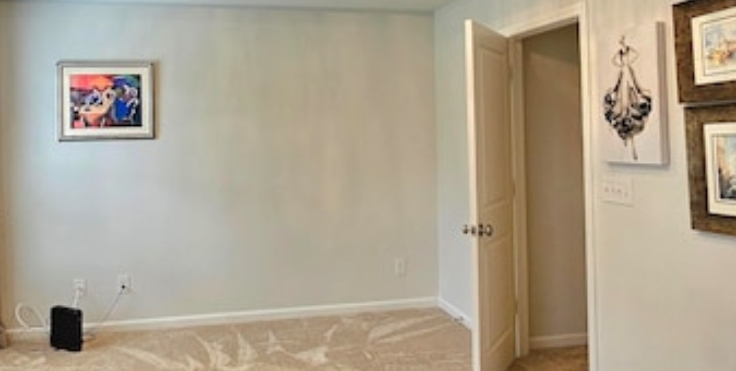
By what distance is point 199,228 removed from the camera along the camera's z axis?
4241 millimetres

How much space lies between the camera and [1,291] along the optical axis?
12.4 ft

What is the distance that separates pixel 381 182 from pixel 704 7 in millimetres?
2664

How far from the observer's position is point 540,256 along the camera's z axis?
13.6 feet

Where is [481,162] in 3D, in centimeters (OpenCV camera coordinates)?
(58, -14, 327)

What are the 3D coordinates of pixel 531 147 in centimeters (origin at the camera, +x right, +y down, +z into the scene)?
(103, -27, 404)

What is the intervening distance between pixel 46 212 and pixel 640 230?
3.58 m

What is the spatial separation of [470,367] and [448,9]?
250 cm

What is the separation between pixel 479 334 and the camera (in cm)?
324

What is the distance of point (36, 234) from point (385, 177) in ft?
8.55

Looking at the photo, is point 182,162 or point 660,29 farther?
point 182,162

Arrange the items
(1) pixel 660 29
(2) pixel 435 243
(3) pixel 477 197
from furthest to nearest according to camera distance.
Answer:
(2) pixel 435 243 → (3) pixel 477 197 → (1) pixel 660 29

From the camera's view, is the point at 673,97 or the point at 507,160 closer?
the point at 673,97

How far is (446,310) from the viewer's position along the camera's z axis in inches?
186

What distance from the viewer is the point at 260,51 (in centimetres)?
425

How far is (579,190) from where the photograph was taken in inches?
166

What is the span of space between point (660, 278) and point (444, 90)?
7.44 feet

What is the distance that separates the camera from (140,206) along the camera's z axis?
4.08 m

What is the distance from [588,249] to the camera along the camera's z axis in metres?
3.15

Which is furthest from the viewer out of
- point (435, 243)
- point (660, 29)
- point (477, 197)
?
point (435, 243)

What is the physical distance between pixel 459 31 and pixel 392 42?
0.55 meters

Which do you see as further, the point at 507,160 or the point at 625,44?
the point at 507,160

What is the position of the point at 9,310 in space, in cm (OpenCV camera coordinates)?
(-248, 87, 382)
